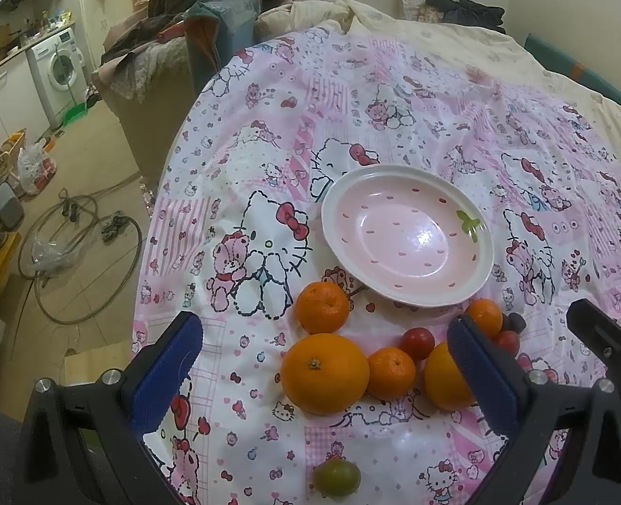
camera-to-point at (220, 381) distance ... 20.2 cm
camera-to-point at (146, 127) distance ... 69.0 cm
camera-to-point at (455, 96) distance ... 48.9 cm
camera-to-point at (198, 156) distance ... 36.5 cm
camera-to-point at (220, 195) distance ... 31.9 cm
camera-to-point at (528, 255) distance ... 27.4 cm
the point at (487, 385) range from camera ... 7.0 cm
